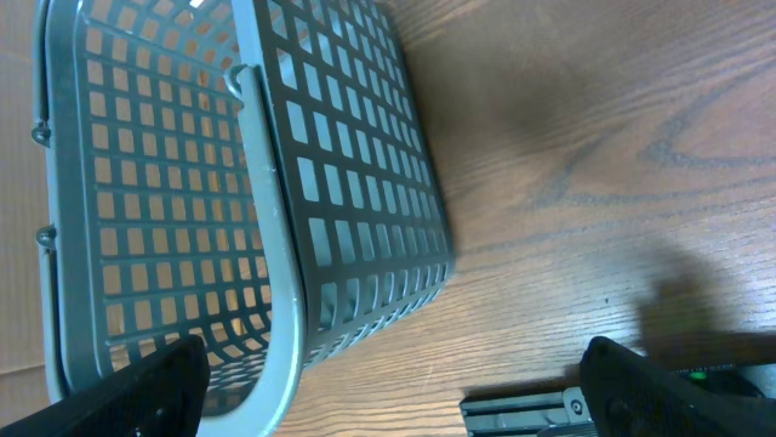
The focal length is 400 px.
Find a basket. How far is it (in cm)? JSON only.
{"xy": [230, 271], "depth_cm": 39.0}
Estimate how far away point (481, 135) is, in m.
0.406
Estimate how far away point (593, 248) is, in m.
0.347
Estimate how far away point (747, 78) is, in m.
0.295
